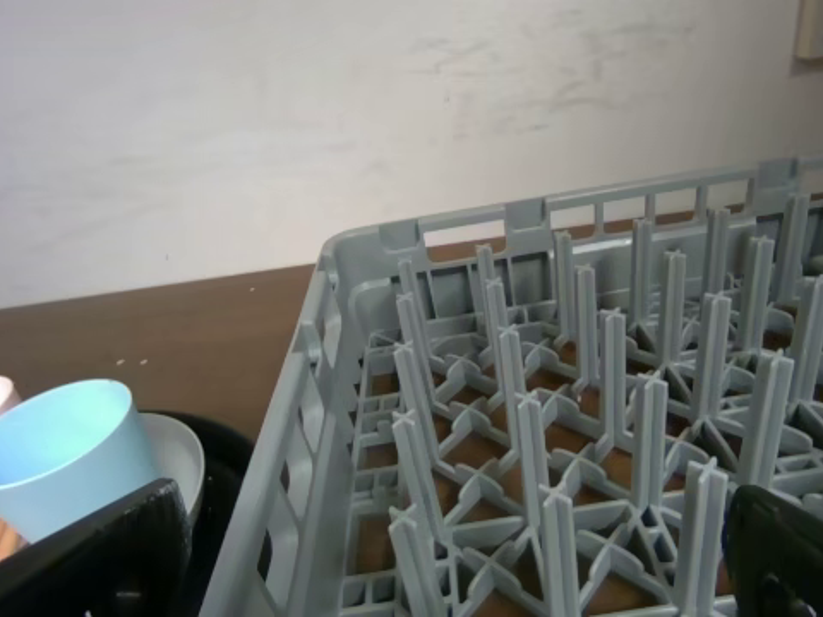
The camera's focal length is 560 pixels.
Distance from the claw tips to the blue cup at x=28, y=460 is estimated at 11.7 inches.
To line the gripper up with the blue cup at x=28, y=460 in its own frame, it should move 8.7 inches to the left and 4.8 inches down.
